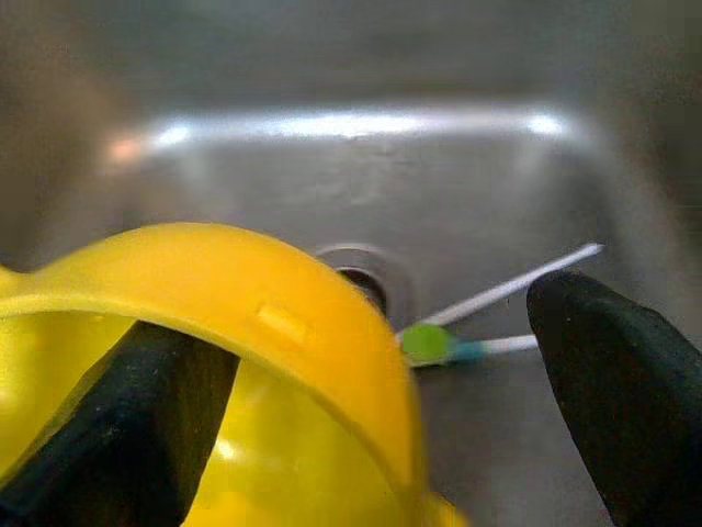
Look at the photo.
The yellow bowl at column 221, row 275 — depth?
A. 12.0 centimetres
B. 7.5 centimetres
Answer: B
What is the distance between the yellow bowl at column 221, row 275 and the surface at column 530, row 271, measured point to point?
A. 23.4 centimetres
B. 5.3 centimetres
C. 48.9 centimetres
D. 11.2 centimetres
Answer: A
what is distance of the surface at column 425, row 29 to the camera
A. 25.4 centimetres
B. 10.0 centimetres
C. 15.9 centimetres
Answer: A
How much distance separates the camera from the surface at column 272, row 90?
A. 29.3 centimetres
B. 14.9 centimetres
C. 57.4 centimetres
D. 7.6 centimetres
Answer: A
